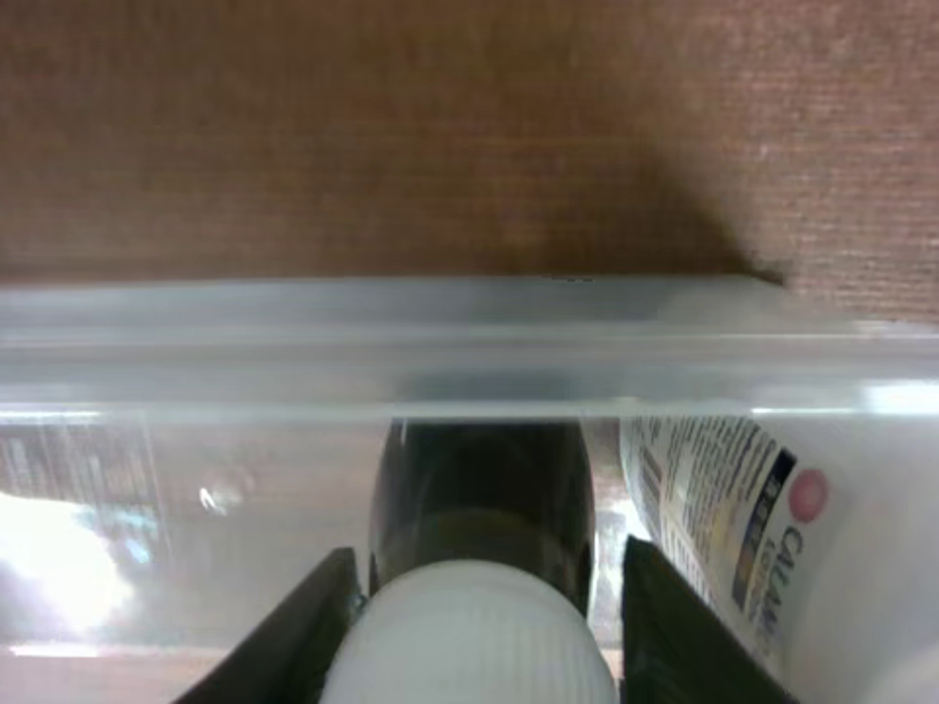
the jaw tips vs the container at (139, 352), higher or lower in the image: lower
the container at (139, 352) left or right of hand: left
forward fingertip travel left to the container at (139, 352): 80 millimeters
